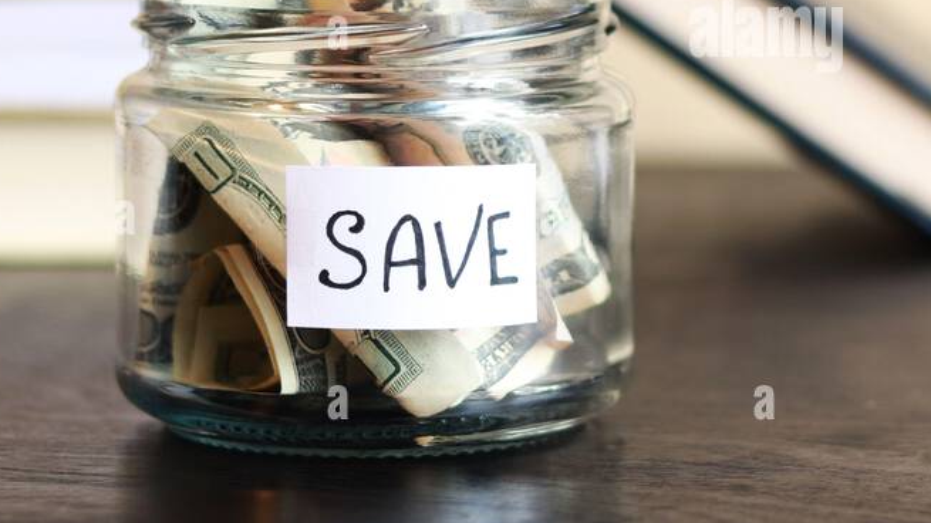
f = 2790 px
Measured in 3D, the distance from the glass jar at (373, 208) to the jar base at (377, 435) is 3.8 centimetres.
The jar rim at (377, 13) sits 47.5 centimetres from the camera.
